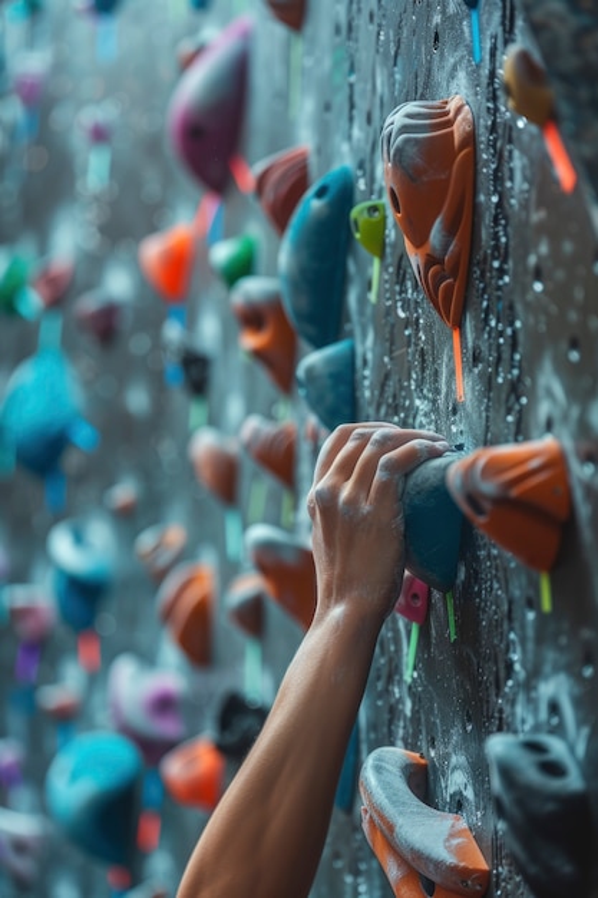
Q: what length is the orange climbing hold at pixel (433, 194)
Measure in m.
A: Approximately 0.20 m
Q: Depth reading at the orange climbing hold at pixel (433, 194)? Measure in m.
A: Approximately 1.79 m
